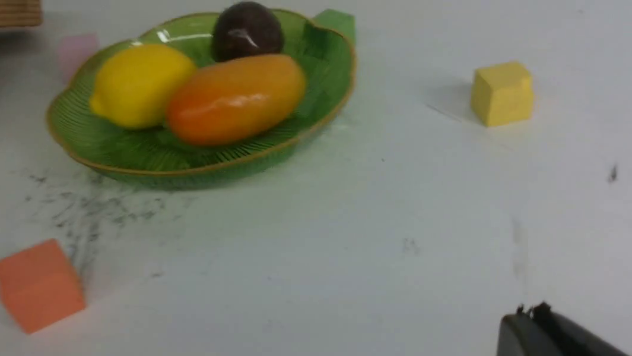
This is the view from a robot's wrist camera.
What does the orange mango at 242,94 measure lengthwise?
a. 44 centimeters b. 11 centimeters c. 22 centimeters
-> b
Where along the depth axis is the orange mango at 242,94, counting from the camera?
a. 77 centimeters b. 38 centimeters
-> b
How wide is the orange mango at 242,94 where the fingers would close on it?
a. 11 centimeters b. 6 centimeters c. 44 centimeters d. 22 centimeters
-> b
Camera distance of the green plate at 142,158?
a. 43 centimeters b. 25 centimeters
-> a
